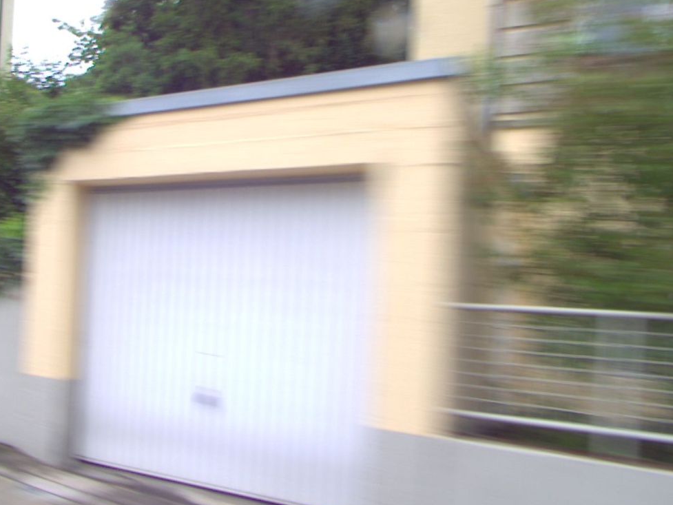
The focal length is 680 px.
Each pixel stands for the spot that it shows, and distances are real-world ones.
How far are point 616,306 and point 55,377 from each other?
3.69 metres

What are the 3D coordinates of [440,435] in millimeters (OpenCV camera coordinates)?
(540, 943, 3709)

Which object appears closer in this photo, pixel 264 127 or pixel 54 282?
pixel 264 127

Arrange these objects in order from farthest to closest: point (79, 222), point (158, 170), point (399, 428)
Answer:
point (79, 222), point (158, 170), point (399, 428)

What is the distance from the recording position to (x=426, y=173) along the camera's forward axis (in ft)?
12.8

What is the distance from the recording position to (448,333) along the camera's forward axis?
3.88 meters

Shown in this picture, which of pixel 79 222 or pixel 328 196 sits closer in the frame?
pixel 328 196

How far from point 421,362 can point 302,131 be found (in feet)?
4.92

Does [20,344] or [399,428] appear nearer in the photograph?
[399,428]

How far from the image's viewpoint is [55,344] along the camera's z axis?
4.77m

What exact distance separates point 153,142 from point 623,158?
9.36ft

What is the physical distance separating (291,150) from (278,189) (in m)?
0.34

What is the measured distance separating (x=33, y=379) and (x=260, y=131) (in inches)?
98.1

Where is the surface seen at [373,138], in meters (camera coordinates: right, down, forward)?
(0.19, -0.62, 4.03)

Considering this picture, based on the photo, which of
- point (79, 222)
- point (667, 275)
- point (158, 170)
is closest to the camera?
point (667, 275)

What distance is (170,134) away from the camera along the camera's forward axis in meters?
4.54

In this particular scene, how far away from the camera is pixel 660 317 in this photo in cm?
362

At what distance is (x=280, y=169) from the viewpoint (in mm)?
4215

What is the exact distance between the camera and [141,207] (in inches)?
192

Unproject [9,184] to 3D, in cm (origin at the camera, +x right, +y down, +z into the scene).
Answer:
(-786, -161, 1552)

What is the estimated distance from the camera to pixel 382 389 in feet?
12.7

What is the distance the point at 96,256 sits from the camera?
196 inches

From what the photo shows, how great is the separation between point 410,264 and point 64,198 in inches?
104
